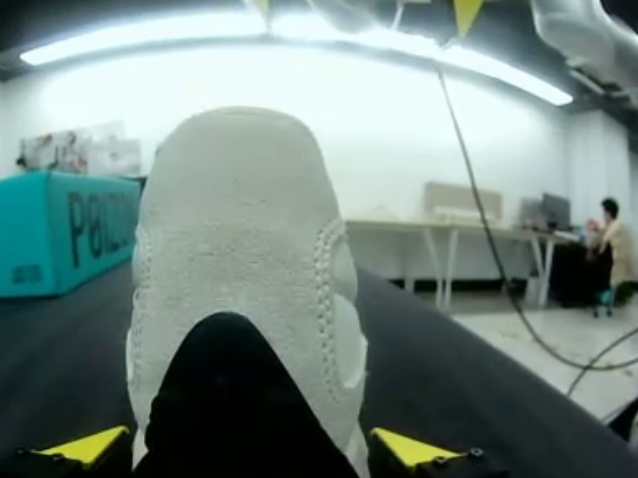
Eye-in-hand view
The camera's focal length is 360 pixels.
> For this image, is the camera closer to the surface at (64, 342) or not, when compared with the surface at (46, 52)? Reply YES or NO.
YES
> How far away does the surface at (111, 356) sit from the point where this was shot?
The camera's distance to the surface at (111, 356) comes out to 20.0cm.
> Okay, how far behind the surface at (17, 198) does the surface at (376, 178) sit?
Behind the surface at (17, 198), at a greater camera distance, sits the surface at (376, 178), by 294.6cm.
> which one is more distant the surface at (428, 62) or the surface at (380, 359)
Between the surface at (428, 62) and the surface at (380, 359), the object deeper in the scene is the surface at (428, 62).
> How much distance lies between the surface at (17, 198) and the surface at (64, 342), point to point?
A string stretched from the surface at (17, 198) to the surface at (64, 342) would measure 23.1cm.
